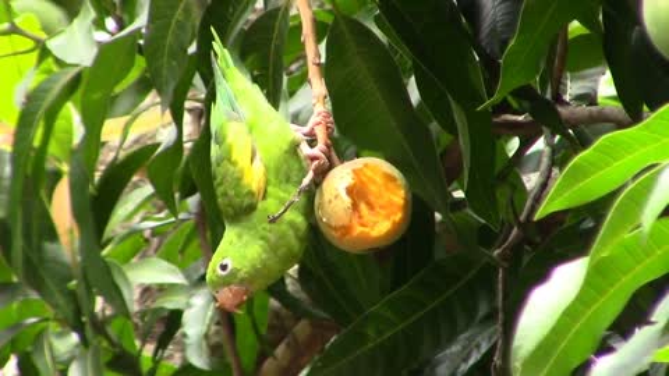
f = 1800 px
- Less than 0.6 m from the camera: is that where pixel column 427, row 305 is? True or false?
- false
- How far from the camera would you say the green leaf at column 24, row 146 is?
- approx. 1.46 m
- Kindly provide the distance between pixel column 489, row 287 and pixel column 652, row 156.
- approx. 0.43 m
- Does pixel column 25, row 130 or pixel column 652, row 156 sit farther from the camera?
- pixel column 25, row 130
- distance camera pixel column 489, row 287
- approx. 1.39 m
